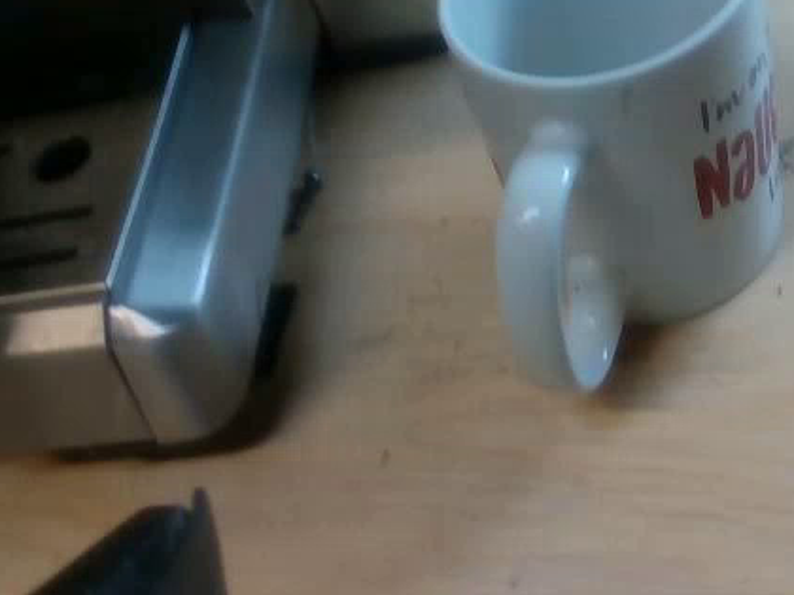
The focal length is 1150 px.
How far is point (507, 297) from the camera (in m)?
0.28
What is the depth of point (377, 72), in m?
0.44
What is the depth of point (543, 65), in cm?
33.4
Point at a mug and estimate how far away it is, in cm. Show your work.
Location: (638, 102)
Edge pixels: (489, 152), (773, 89)
Apparent size = √((773 − 489)² + (152 − 89)²) = 291 px
Physical size ≈ 7.5 cm
Distance from the camera = focal length × physical size / apparent size = 1150 × 7.5 / 291 = 29.6 cm
